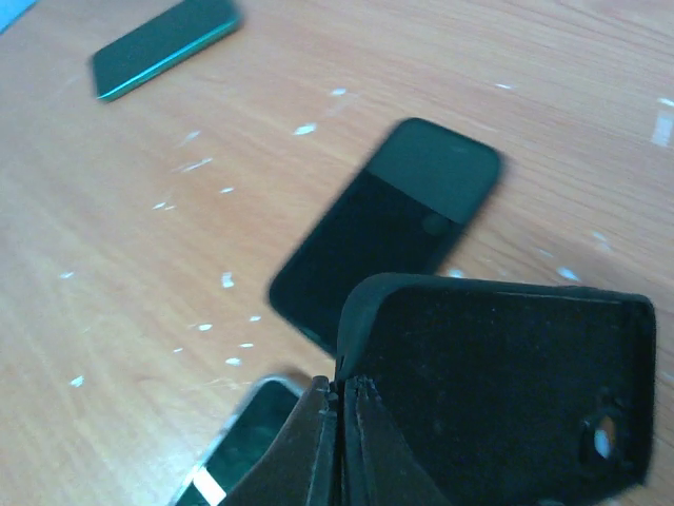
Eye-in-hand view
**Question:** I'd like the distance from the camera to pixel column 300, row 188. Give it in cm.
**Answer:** 27.6 cm

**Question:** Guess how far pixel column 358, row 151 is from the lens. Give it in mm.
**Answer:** 276 mm

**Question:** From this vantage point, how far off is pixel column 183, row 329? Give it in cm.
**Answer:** 25.4 cm

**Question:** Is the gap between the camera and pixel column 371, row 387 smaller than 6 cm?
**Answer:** Nope

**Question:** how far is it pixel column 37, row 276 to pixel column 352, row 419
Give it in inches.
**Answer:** 12.6 in

